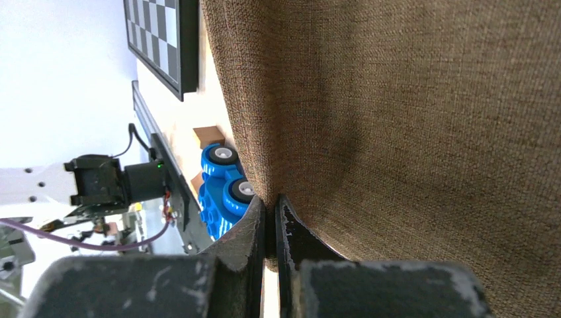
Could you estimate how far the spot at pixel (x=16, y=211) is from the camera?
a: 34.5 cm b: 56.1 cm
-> a
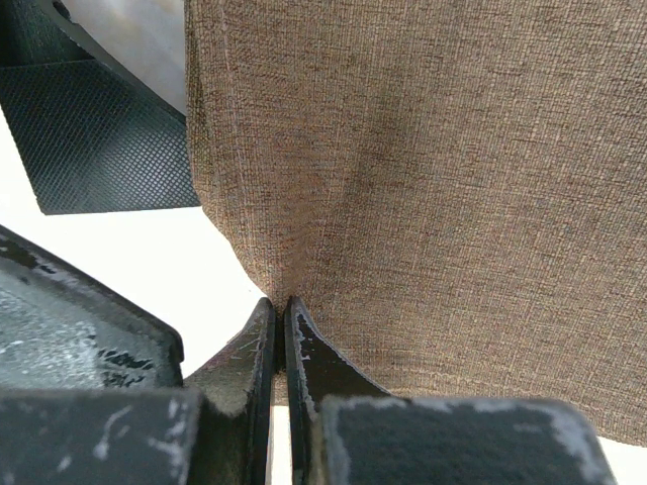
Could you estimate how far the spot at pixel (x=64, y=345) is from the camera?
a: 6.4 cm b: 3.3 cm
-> a
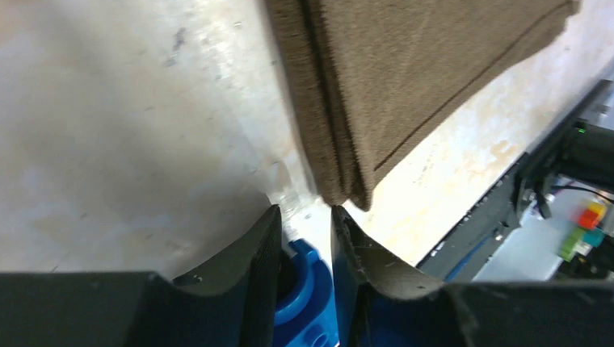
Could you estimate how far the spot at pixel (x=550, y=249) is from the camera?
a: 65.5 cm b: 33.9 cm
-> a
